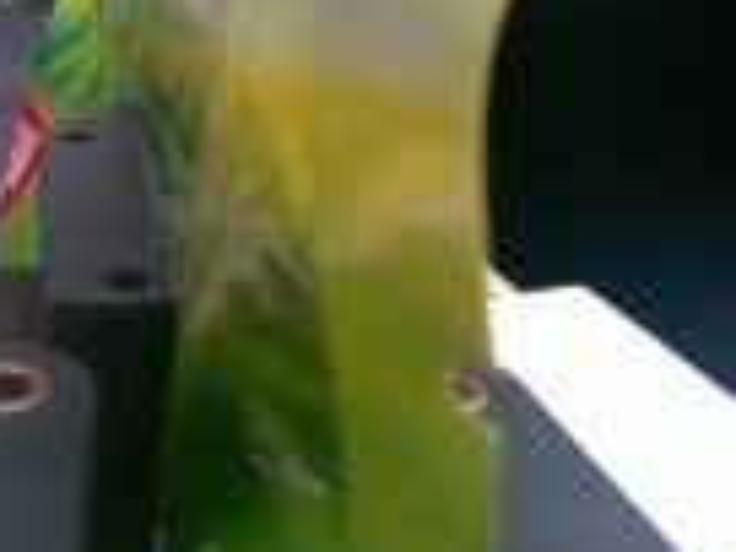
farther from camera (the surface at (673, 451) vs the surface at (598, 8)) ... surface at (598, 8)
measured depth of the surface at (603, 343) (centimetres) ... 57.7
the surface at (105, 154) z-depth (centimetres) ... 10.1
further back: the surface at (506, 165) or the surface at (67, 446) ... surface at (506, 165)
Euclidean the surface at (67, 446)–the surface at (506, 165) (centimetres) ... 134.4
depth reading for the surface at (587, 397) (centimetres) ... 53.1
